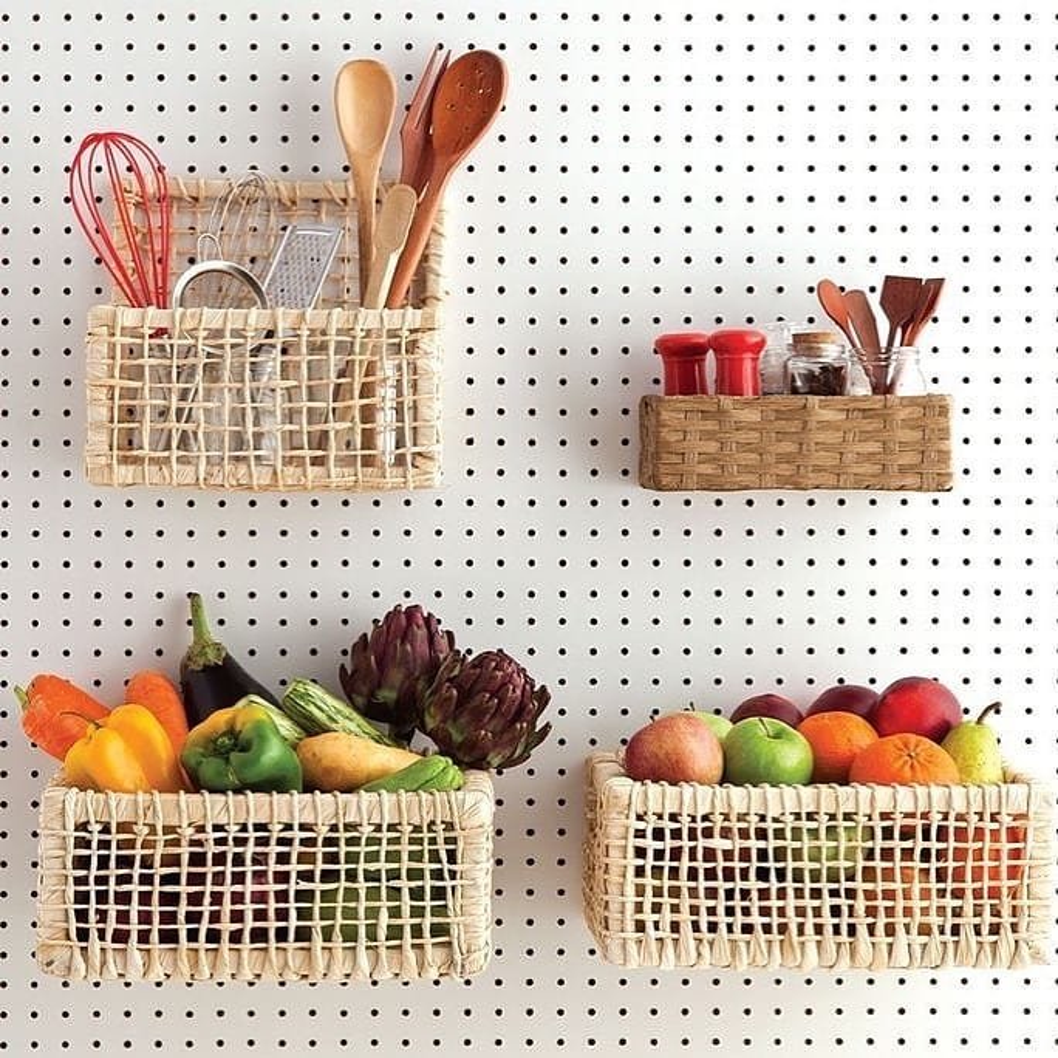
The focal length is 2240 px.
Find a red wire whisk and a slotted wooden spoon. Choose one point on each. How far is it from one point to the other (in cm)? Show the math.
Red wire whisk: at (132, 212), depth ≈ 183.1 cm
Slotted wooden spoon: at (450, 144), depth ≈ 179.0 cm
Gap across the image ≈ 26.7 cm
Depth gap = 183.1 − 179.0 = 4.1 cm
Straight-line distance = √(gap across the image² + depth gap²) = √(26.7² + 4.1²) = 27.0 cm
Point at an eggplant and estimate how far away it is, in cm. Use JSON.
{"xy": [212, 672], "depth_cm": 178.9}
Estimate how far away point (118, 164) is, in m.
1.839
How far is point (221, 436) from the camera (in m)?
1.729
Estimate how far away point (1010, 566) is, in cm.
187.3
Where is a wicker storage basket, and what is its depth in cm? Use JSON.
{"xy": [815, 874], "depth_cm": 171.1}
